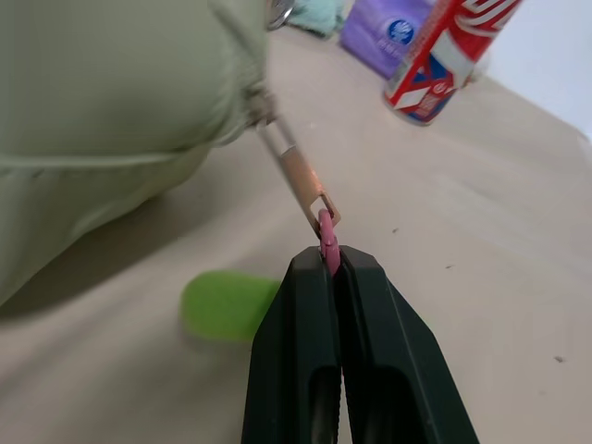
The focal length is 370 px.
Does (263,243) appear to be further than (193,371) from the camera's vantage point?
Yes

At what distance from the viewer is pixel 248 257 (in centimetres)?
16.4

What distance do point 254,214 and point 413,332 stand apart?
0.404ft

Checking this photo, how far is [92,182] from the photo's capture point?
0.10 metres

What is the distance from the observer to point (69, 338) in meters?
0.12

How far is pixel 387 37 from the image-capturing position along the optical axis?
1.150ft

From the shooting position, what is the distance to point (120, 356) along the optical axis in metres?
0.12

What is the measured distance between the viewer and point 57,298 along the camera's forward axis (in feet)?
0.42

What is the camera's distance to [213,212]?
17.4 centimetres

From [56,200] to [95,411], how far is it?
6.6cm

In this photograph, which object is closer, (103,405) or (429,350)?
(429,350)

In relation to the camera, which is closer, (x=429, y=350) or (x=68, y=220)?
(x=429, y=350)

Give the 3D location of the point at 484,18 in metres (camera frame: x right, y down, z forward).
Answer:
(0.145, -0.153, 0.276)

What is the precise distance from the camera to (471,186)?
0.29 metres

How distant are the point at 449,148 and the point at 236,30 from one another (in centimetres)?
26.5

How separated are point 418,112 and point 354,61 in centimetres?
8.9

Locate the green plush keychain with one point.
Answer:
(226,305)

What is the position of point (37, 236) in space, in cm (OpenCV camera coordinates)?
(-6.9, 0.4, 9.8)
